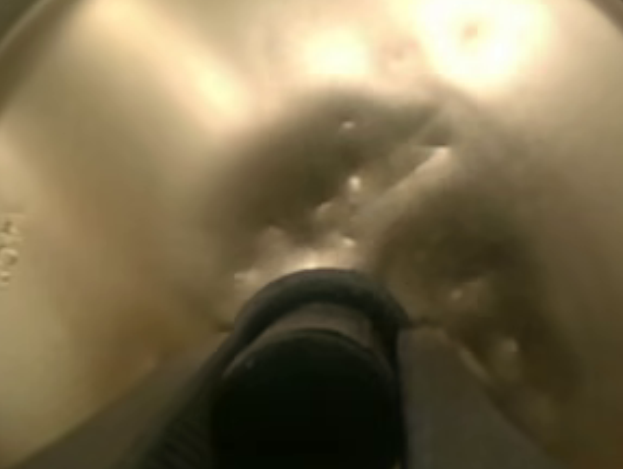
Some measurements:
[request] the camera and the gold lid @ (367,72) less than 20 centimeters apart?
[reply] Yes
